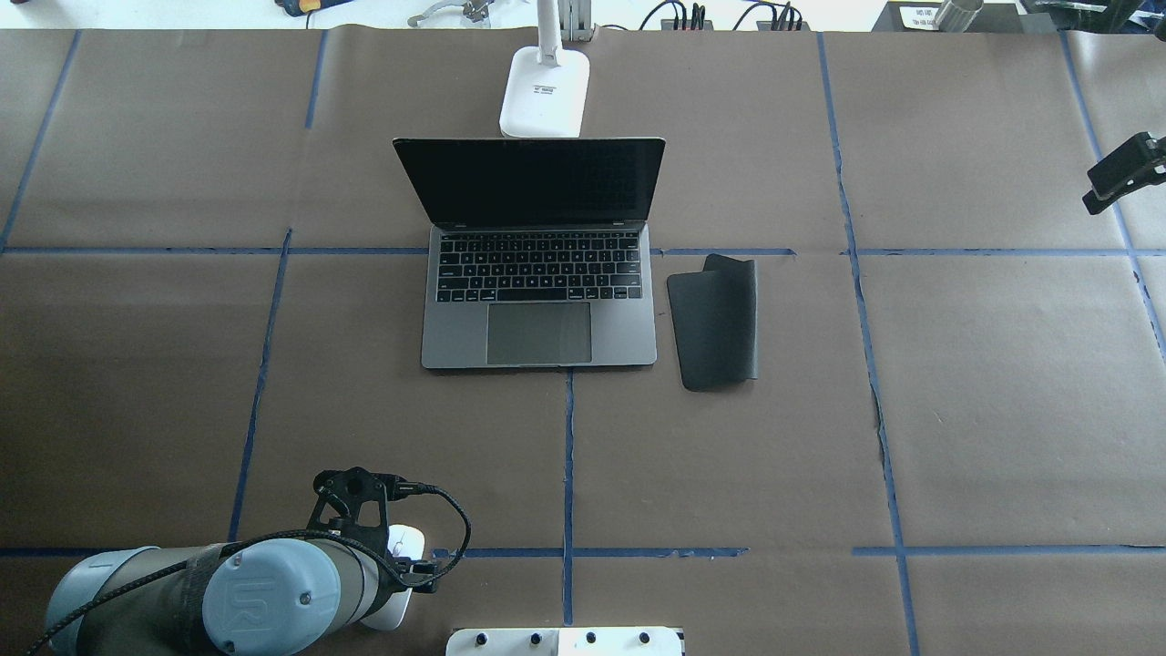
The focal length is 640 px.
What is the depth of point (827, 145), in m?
0.967
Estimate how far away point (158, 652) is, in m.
0.433
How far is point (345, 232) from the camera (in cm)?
90.1
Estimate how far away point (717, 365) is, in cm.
82.8
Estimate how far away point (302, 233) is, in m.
0.900
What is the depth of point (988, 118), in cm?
98.2
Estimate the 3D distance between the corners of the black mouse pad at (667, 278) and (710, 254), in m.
0.071
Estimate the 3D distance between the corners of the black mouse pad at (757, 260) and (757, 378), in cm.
16.8
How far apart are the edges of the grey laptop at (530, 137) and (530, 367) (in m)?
0.349
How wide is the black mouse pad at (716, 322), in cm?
10.8
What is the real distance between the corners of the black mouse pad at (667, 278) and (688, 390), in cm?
16.3
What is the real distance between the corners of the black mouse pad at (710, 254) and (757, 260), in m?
0.064
